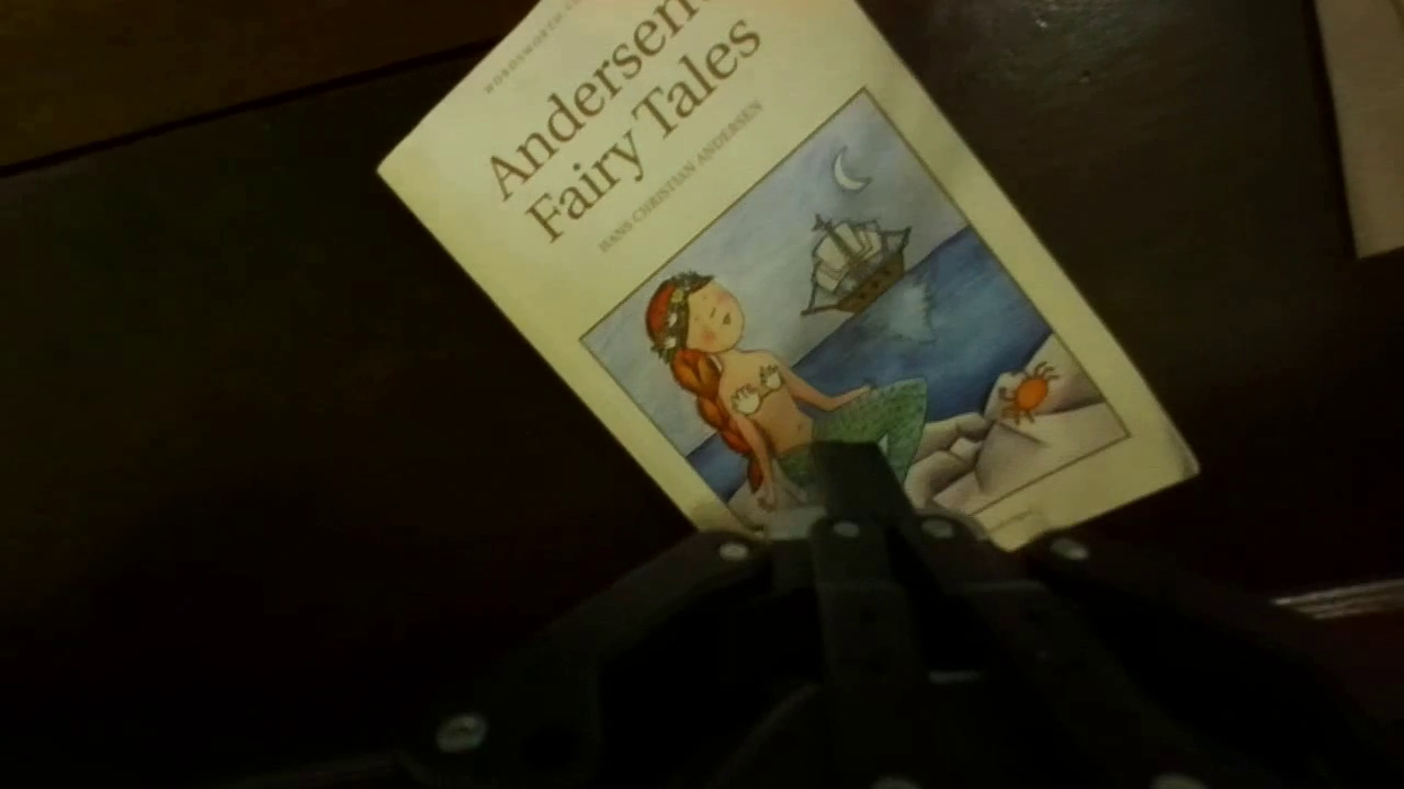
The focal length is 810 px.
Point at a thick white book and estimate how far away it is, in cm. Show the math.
Position in the image: (689, 173)
Edges: (630, 450), (967, 148)
Size in pixels = sqrt((967 - 630)^2 + (450 - 148)^2) = 453 px
Actual size: about 12.5 cm
Depth = focal length * actual size / size in pixels = 810 * 12.5 / 453 = 22.4 cm
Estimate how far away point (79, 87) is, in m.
0.243
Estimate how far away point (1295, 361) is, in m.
0.239
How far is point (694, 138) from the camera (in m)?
0.218
